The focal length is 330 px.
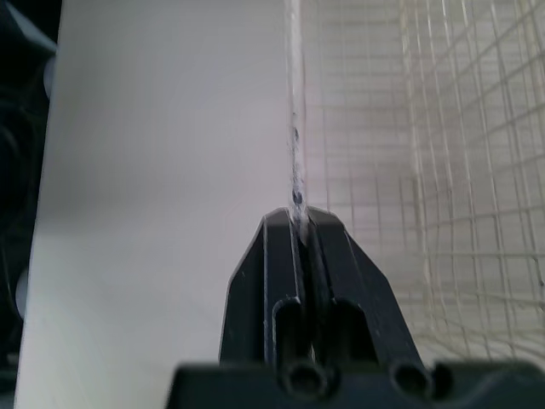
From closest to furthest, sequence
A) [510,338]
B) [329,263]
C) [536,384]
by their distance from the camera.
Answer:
[536,384] → [329,263] → [510,338]

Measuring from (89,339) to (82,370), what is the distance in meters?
0.02

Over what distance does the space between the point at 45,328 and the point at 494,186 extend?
307 millimetres

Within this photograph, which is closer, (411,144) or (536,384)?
(536,384)

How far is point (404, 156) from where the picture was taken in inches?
8.50

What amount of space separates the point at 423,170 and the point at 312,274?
17.2 centimetres

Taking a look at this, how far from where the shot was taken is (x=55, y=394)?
0.21 metres

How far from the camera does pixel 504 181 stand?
0.672 feet

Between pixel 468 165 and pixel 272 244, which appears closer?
pixel 272 244

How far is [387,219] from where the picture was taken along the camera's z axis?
0.693 feet

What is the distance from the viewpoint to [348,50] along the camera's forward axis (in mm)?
229

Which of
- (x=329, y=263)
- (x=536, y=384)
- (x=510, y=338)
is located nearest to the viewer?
(x=536, y=384)

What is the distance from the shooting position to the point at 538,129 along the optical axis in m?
0.21

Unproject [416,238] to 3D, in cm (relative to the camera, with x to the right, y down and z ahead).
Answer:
(9.2, 2.1, 20.8)

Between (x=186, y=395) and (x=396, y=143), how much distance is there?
0.21 meters

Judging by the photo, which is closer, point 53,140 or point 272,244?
point 272,244

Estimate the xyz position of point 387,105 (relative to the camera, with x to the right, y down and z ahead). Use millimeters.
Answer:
(78, -66, 222)

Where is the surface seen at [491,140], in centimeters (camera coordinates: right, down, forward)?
(14.1, -4.1, 20.9)

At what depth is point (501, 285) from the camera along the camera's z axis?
0.20m

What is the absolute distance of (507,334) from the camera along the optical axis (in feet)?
0.62

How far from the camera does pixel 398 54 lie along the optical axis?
0.741 ft

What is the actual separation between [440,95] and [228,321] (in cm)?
21.9

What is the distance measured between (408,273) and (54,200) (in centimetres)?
24.3
